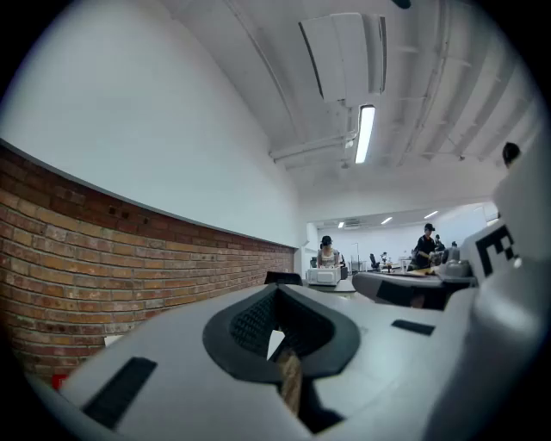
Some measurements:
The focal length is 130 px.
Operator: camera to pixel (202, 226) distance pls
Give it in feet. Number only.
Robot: 2.9
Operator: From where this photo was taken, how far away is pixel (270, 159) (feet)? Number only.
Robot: 6.7
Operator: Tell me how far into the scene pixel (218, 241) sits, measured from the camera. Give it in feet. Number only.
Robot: 3.5
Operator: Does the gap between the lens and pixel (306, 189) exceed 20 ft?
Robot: no
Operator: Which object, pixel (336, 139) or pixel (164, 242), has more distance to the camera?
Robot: pixel (336, 139)
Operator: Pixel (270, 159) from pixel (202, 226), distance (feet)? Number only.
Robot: 5.4
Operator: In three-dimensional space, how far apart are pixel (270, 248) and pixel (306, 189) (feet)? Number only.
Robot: 7.8
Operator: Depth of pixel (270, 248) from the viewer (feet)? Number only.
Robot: 6.7
